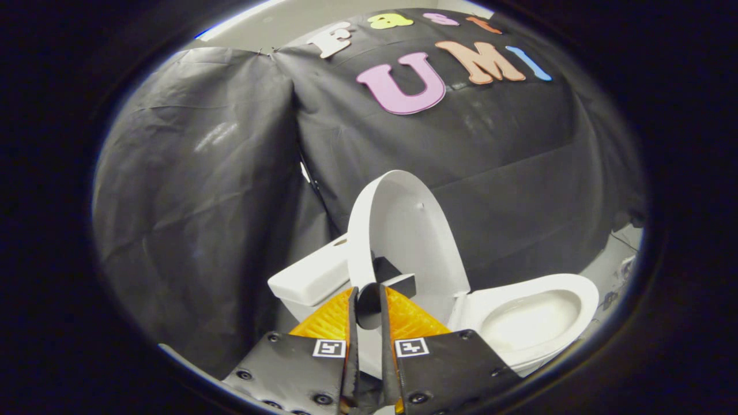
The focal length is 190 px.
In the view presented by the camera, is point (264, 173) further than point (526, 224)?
No

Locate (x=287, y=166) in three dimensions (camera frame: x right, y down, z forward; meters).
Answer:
(-0.292, -0.191, 0.576)

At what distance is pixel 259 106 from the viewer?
0.49 meters

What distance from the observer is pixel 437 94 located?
523 mm

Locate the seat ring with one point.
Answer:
(582, 291)

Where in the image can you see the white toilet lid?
[412, 237]

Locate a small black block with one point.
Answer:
(397, 276)

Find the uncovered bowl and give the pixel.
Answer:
(530, 319)

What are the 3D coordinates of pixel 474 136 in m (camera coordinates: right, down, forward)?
(0.357, -0.318, 0.546)

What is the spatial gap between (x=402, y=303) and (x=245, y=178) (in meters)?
0.51

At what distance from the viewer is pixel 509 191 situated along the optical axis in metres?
0.56

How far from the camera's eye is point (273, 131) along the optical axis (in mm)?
519

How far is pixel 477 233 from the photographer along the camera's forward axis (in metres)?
0.63

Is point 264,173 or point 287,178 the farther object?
point 287,178

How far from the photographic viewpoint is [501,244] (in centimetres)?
60.8

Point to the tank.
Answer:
(309, 279)

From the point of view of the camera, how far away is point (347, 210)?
723mm

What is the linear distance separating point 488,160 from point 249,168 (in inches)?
30.27

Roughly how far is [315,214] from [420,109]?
574mm

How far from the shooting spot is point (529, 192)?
532 mm

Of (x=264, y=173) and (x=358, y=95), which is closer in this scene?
(x=264, y=173)

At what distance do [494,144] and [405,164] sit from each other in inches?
13.68
